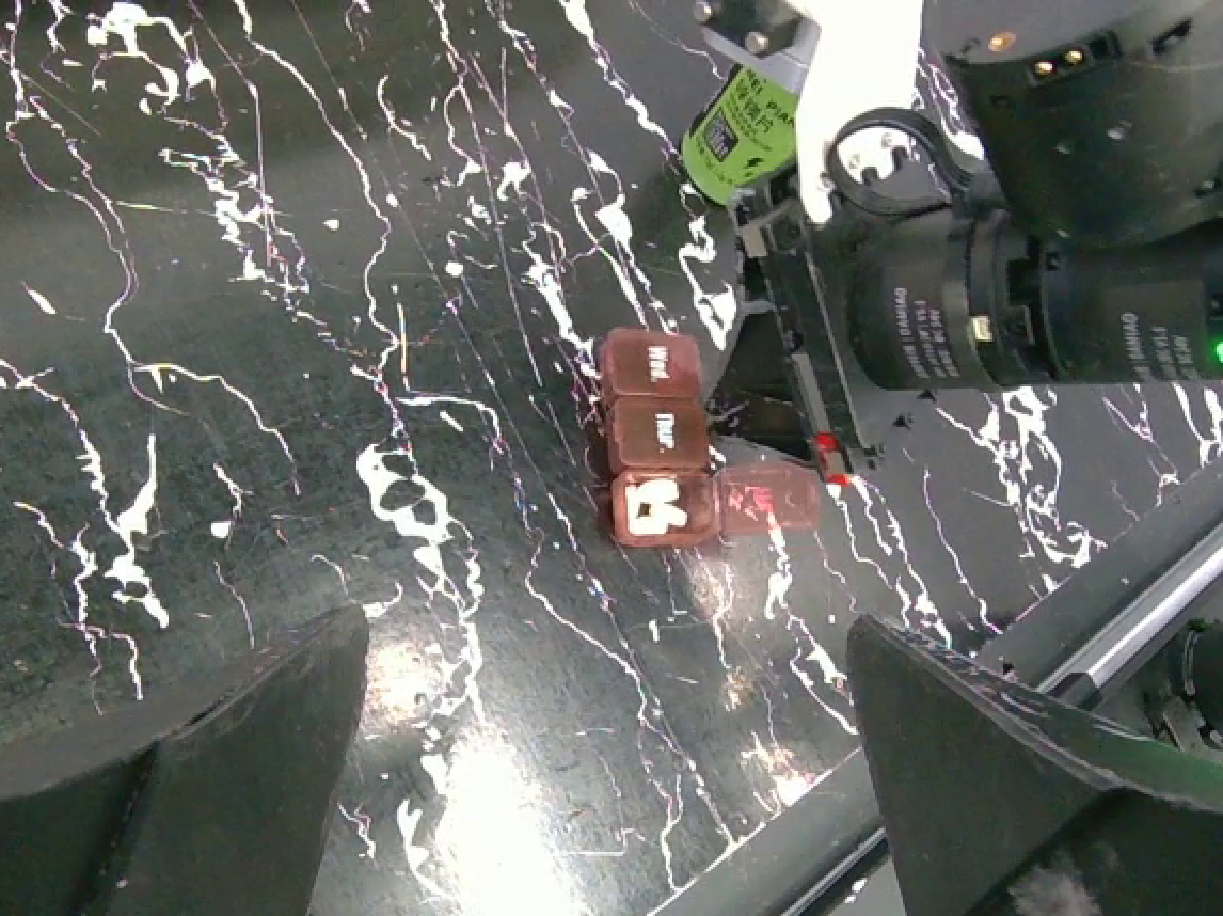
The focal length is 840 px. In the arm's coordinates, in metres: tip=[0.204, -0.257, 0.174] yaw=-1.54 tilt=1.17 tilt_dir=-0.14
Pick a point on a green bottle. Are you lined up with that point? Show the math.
Green bottle: at (737, 139)
Going straight down, the gripper lands at: (432, 686)
Error right in the image ≈ 0.105 m
Error up in the image ≈ 0.233 m
Image right, in the arm's axes = (cos(yaw), sin(yaw)) = (cos(-1.54), sin(-1.54)) = (0.031, -1.000)
Image up, in the arm's axes = (-sin(yaw), cos(yaw)) = (1.000, 0.031)
Move = error right × image right + error up × image up = 0.105 × (0.031, -1.000) + 0.233 × (1.000, 0.031) = (0.236, -0.098) m
Target = tip + move = (0.204, -0.257) + (0.236, -0.098) = (0.440, -0.355) m
Length of the move = √(0.236² + (-0.098)²) = 0.256 m
Lined up (within 0.02 m)? 0.256 ≥ 0.02, so no
